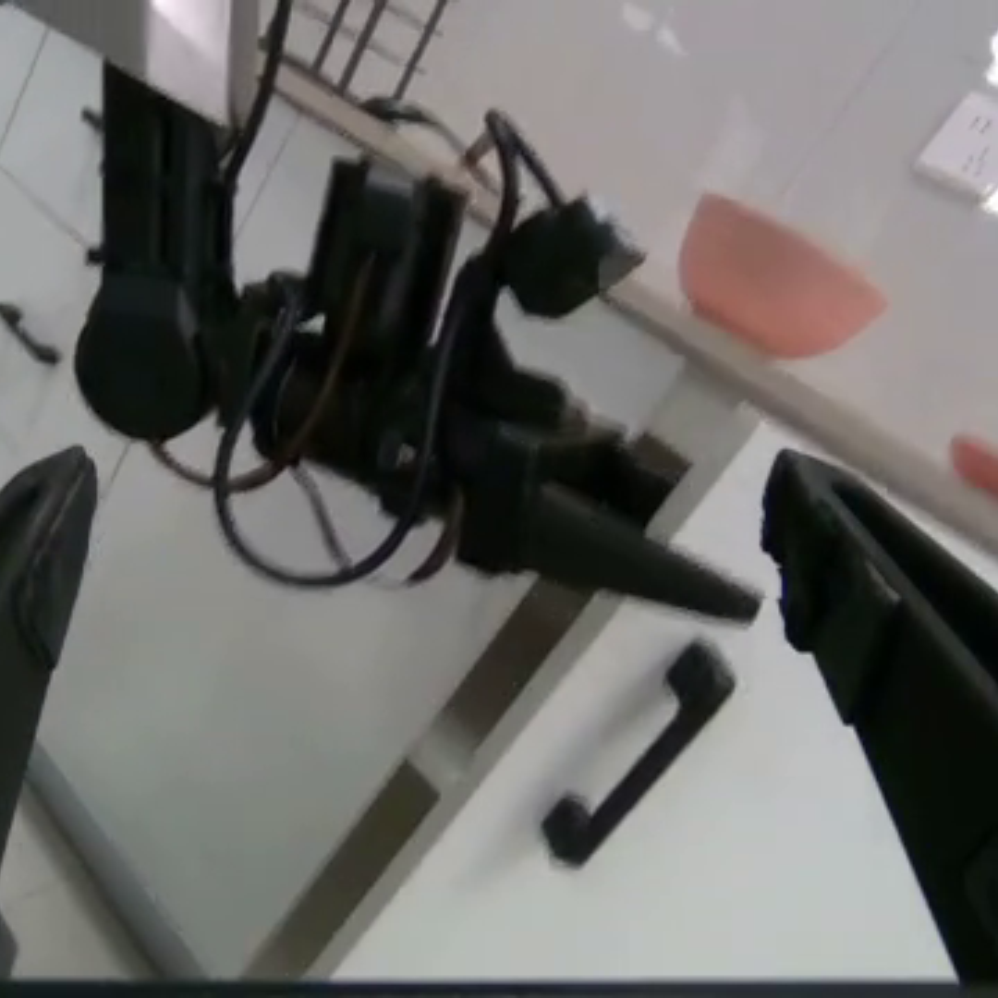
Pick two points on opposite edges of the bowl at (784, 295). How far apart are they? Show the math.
Actual span ≈ 13.3 cm
Edge pixels: (686, 237), (856, 338)
Apparent span = √((856 − 686)² + (338 − 237)²) = 198 px
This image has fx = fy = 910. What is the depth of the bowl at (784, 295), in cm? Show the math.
Distance from the camera = focal length × actual span / apparent span = 910 × 13.3 / 198 = 61.1 cm
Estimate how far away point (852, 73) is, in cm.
103.8
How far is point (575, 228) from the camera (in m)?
0.32
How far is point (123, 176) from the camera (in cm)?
33.5
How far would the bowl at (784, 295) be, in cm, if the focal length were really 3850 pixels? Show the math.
Distance from the camera = focal length × actual span / apparent span = 3850 × 13.3 / 198 = 258.6 cm
